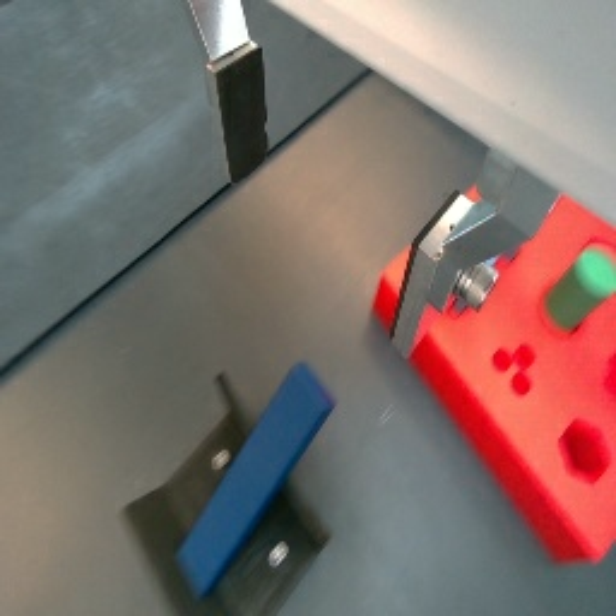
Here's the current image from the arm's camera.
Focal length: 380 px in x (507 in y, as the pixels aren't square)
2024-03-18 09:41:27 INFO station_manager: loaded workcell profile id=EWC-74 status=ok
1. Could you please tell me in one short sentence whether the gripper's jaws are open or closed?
The gripper's jaws are open.
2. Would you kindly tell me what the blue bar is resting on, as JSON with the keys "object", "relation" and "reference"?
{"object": "blue bar", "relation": "on", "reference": "dark metal bracket"}
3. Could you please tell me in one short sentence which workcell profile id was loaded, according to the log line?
The loaded workcell profile id was EWC-74.
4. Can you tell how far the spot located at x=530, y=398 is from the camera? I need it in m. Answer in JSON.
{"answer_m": 0.309}
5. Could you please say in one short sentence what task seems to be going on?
A robot gripper seems to be working on picking up or placing parts on a tabletop.
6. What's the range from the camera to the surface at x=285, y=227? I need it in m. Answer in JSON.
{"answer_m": 0.429}
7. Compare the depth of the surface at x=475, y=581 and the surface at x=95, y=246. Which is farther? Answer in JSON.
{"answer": "surface at x=95, y=246"}
